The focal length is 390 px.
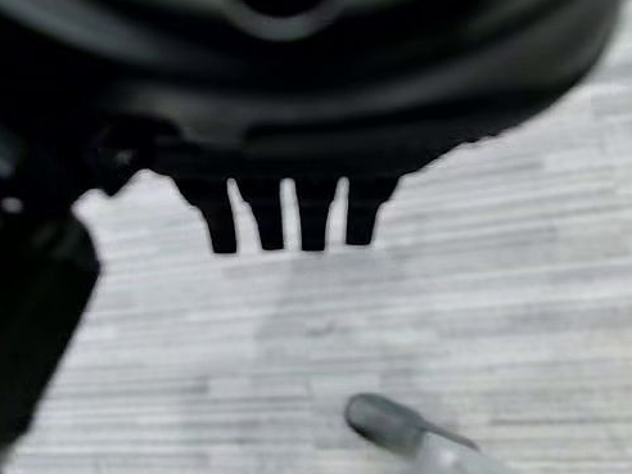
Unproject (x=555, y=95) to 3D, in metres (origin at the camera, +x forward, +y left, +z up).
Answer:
(0.072, -0.042, 0.025)

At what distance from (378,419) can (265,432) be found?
0.755 feet

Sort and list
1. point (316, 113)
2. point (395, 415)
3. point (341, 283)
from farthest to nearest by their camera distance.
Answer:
1. point (341, 283)
2. point (395, 415)
3. point (316, 113)

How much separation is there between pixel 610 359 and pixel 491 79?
2.129 feet

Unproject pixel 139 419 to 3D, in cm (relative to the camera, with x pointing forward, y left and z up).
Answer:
(70.9, 33.8, -34.9)

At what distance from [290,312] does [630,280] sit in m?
0.510

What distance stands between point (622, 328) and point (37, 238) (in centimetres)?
69.0

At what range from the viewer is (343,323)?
654mm

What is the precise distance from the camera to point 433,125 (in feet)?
0.215

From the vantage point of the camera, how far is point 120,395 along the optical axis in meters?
0.733

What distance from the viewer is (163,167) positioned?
0.257ft

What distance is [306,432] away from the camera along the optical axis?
24.68 inches

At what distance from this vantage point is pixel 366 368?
0.625m

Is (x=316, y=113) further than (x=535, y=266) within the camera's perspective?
No

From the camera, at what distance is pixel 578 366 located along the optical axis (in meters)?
0.551

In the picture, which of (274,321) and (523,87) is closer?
(523,87)

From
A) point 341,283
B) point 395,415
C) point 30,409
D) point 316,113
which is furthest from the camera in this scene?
point 341,283

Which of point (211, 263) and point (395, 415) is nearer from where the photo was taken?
point (395, 415)

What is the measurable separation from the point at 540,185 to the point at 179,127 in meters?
0.681

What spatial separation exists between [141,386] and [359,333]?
437mm

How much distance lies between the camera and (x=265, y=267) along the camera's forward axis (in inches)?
28.25

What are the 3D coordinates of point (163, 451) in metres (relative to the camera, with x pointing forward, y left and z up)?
(0.681, 0.280, -0.396)

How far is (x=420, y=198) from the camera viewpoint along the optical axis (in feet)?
2.208
